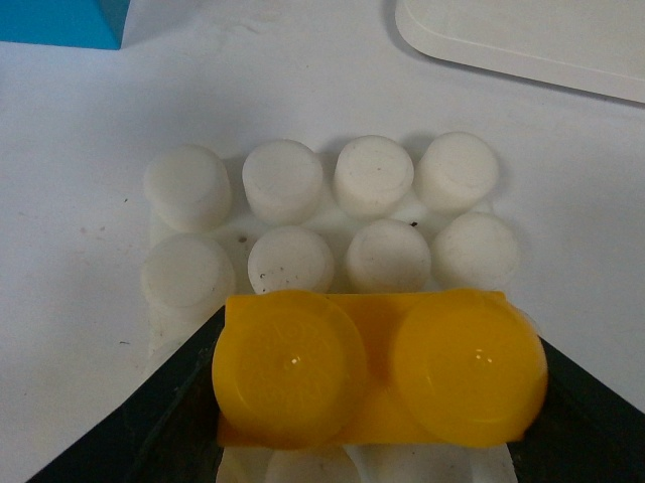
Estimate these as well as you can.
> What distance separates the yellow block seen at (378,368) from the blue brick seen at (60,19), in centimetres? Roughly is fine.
roughly 17 cm
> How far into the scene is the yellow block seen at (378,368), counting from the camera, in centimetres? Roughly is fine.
roughly 8 cm
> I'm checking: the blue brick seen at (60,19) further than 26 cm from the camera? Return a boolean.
false
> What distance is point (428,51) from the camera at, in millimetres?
roughly 176 mm
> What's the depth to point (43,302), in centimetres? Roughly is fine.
roughly 13 cm
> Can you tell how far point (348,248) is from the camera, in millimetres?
roughly 139 mm
